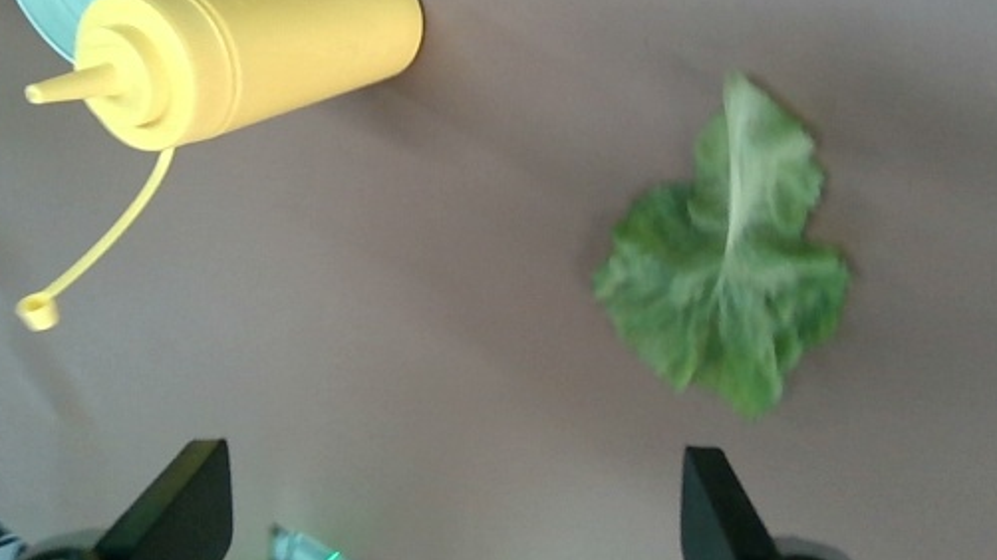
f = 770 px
Q: With the wrist camera held in place, toward which side should the green lettuce leaf at pixel column 712, row 282 be moved to centre it horizontally in the image?
A: left
B: right
A: A: left
Q: For grasp planning: is the width of the green lettuce leaf at pixel column 712, row 282 more than 6 centimeters?
A: Yes
B: No
A: A: Yes
